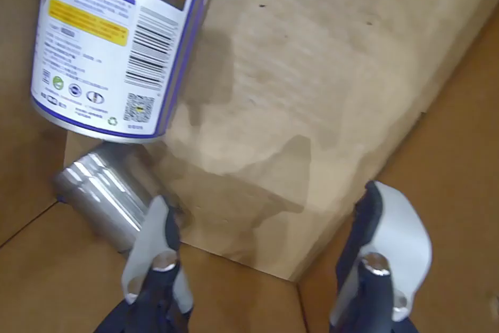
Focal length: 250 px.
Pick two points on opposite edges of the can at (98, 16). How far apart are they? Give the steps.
Real span ≈ 6.0 cm
Edge pixels: (40, 4), (195, 37)
Span in pixels = √((195 - 40)² + (37 - 4)²) = 158 px
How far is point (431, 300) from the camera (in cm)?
12.2
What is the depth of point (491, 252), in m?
0.103
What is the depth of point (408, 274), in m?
0.083
